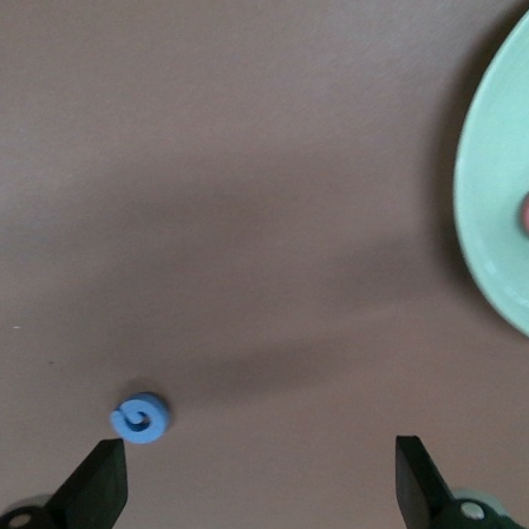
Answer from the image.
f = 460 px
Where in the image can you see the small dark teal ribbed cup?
Can't see any small dark teal ribbed cup.
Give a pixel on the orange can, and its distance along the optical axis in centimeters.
Not found.
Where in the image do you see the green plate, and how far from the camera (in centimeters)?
<501, 229>, 23.6 cm
